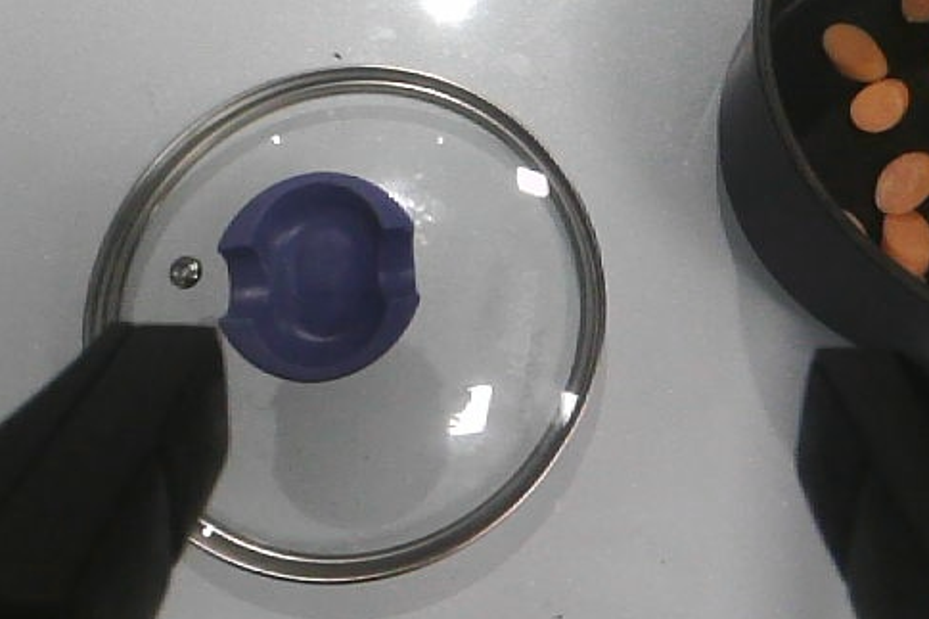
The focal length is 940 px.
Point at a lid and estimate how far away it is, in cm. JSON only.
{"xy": [389, 253], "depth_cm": 27.3}
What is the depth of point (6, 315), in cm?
32.2
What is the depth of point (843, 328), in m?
0.302
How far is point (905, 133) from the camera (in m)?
0.339
